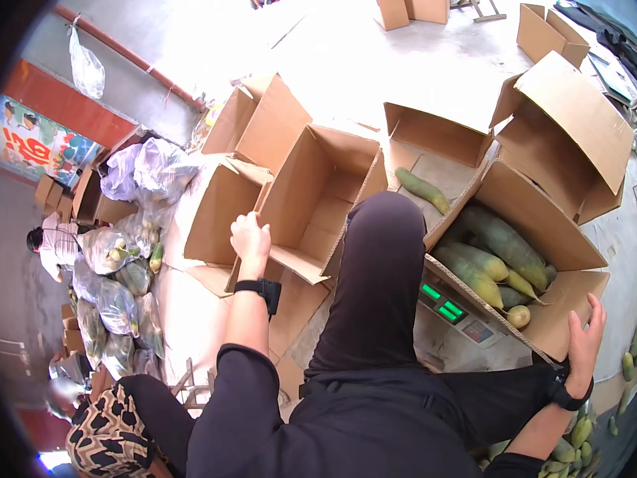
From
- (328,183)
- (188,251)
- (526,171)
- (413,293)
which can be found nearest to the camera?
(413,293)

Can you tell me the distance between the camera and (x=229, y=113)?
80.4 centimetres

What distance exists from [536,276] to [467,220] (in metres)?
0.21

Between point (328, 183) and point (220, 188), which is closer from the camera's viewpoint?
point (220, 188)

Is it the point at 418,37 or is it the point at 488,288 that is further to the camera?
the point at 418,37

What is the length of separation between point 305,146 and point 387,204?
357 mm

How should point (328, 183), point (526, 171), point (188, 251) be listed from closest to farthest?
point (526, 171) < point (188, 251) < point (328, 183)

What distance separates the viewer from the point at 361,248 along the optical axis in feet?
1.12

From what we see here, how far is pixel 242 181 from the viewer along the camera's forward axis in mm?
791

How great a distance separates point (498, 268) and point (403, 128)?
61.3cm

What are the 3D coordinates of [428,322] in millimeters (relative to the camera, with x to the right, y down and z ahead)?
(331, 257, 666)

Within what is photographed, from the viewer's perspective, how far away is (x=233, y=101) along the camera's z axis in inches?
31.35

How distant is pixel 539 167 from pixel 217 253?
1043 millimetres

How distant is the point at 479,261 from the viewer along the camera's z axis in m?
0.43

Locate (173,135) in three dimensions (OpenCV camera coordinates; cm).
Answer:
(-90.0, -61.9, 120.8)

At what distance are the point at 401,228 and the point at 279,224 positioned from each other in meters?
0.41

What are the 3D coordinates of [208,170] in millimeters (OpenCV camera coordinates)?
(-595, -361, 1179)

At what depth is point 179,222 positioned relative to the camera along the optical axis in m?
1.19

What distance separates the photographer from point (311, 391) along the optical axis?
379 mm

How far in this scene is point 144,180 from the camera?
108.5 centimetres

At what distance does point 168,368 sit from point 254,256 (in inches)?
52.85

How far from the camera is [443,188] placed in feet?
2.44
